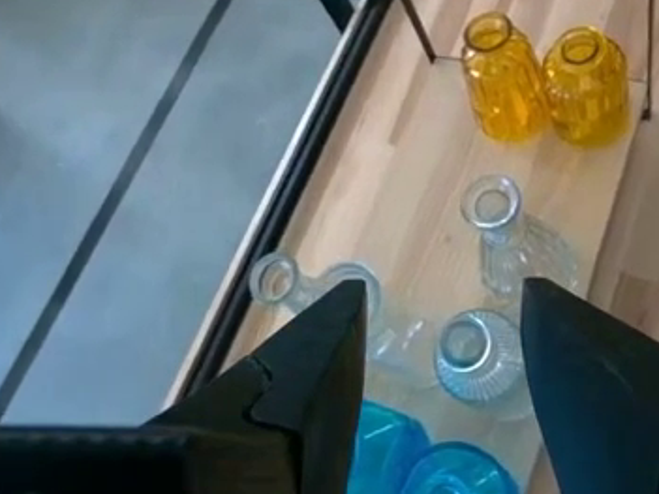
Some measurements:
if the fingers only open to 3 cm, is the yellow vase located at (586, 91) narrow enough for them? (Y/N)
N

Which way, right or left, should the yellow vase be shifted to be centred horizontally in the image?
Left

